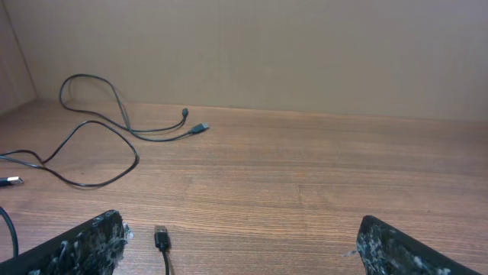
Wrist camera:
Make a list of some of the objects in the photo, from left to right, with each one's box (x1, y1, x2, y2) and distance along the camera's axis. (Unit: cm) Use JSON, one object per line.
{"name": "black USB cable", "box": [0, 207, 18, 257], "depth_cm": 27.4}
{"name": "black USB cable", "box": [154, 225, 171, 275], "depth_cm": 27.8}

